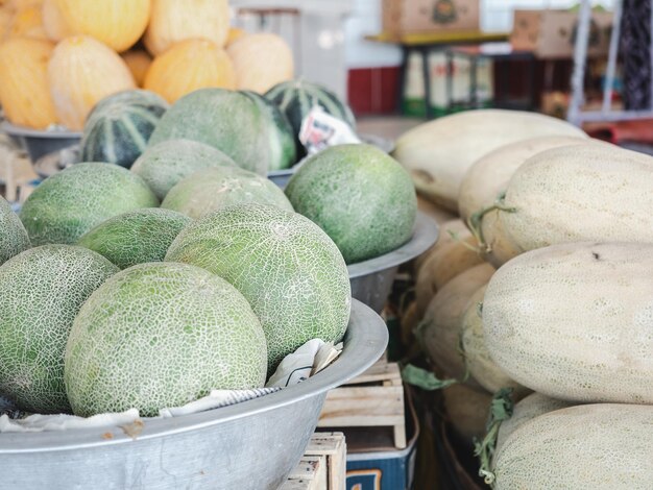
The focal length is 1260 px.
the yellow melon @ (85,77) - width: 0.16 m.
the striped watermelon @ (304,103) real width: 0.16 m.
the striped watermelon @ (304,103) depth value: 2.23 m.
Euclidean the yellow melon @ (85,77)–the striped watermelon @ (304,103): 0.43 m.
